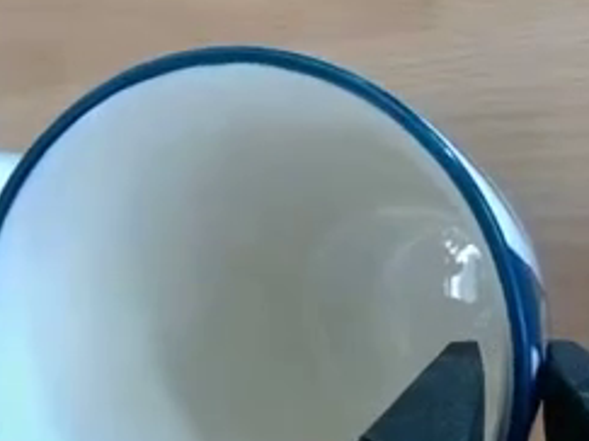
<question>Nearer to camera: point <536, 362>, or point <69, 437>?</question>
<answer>Point <536, 362>.</answer>
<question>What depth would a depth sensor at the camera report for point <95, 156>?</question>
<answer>0.126 m.</answer>
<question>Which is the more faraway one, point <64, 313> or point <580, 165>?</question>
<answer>Point <580, 165>.</answer>
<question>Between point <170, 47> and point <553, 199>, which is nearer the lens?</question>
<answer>Point <553, 199>.</answer>
